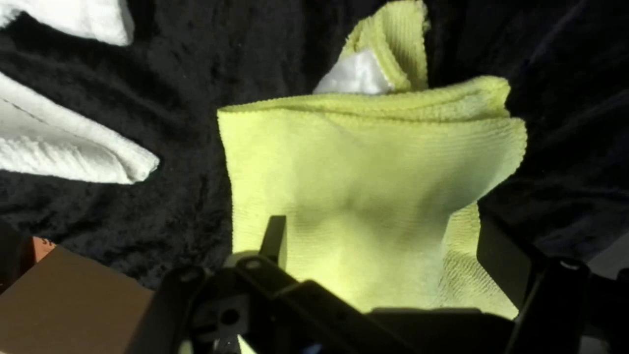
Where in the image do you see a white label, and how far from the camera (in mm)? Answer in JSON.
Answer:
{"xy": [356, 73], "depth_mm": 141}

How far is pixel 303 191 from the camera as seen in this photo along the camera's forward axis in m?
0.168

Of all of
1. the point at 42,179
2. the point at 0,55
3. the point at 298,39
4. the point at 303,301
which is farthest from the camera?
the point at 42,179

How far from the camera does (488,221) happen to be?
6.00 inches

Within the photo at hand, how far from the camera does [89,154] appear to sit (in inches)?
7.40

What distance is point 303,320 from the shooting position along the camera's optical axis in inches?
3.30

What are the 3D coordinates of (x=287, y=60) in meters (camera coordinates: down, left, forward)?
(-0.056, 0.013, 0.169)

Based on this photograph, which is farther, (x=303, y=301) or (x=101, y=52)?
(x=101, y=52)

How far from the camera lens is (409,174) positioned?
146 mm

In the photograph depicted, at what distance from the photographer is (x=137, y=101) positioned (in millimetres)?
191

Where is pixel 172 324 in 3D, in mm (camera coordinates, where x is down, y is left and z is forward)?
(35, 35, 87)

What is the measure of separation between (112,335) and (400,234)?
0.614 metres

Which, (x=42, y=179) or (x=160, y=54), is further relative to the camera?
(x=42, y=179)

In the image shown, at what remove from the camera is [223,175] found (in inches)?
8.16

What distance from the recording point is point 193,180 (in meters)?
0.213

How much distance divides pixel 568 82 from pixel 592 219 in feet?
0.256

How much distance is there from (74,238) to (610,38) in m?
0.323

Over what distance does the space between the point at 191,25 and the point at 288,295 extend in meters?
0.136
